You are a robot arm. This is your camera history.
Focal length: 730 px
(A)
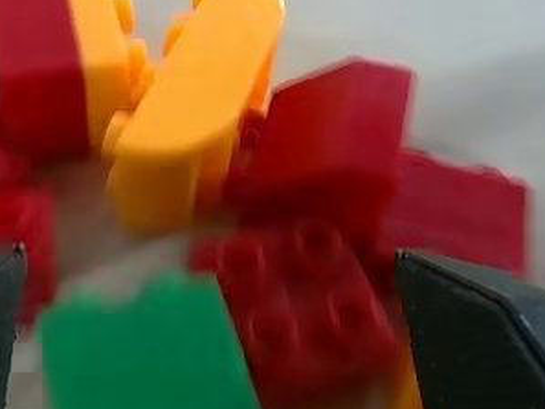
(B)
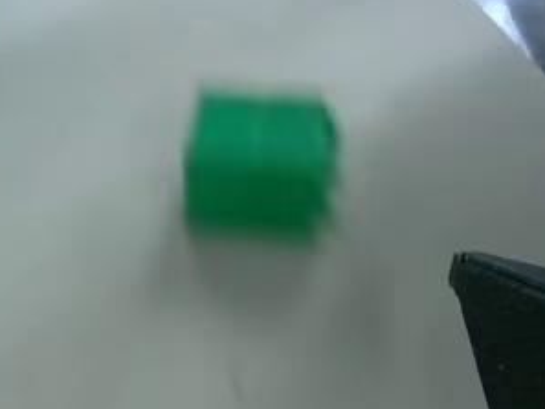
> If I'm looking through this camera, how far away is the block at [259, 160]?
0.197 metres
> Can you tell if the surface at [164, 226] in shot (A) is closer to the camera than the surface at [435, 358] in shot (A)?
No
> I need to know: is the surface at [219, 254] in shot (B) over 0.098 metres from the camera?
Yes
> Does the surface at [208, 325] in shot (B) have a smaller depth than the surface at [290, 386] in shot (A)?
No
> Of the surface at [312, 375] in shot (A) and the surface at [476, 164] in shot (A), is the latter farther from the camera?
Yes
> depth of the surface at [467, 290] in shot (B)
0.104 metres
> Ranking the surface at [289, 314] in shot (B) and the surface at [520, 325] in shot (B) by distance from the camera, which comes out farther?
The surface at [289, 314] in shot (B)
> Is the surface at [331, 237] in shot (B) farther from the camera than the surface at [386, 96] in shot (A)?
Yes
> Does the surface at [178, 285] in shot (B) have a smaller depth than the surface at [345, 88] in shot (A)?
No
